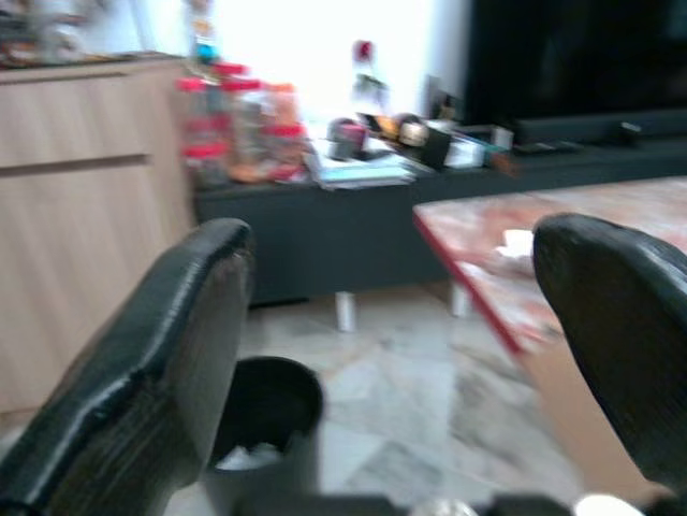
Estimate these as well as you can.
depth of point [103, 103]
Give it in m. Number only.
0.830
depth of point [119, 238]
Give it in m. Number only.
0.937
depth of point [454, 440]
Give it in m. Number only.
1.045
depth of point [121, 115]
Give it in m. Number only.
0.840
depth of point [64, 274]
Give it in m. Number only.
0.955
depth of point [76, 211]
Give it in m. Number only.
0.901
